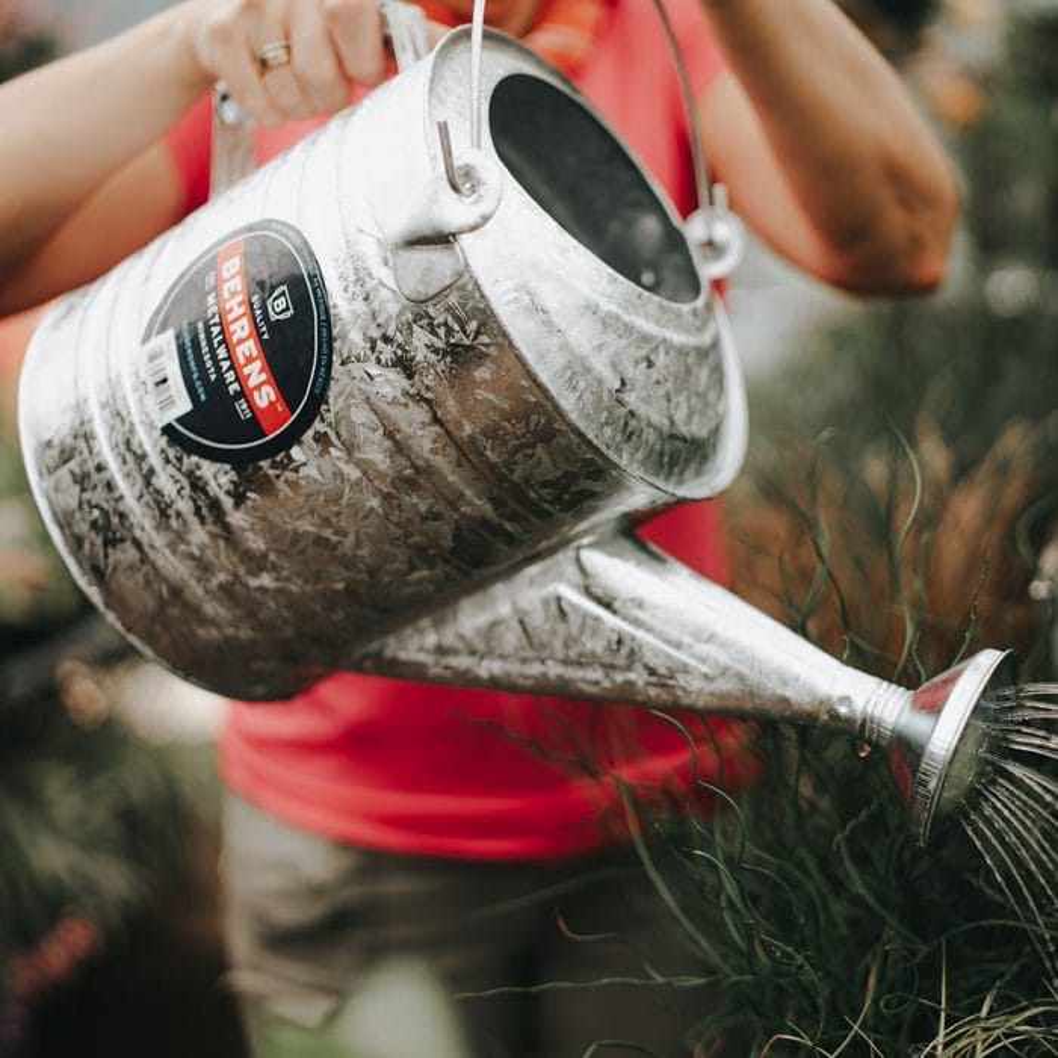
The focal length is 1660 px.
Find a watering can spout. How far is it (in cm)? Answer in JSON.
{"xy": [691, 661], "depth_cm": 65.0}
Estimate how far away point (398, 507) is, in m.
0.641
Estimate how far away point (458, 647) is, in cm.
69.4
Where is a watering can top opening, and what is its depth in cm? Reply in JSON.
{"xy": [587, 268], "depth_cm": 63.3}
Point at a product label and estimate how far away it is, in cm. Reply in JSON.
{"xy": [241, 348], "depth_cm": 64.0}
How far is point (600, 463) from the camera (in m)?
0.630
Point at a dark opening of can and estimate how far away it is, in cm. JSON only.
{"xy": [588, 186], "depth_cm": 76.5}
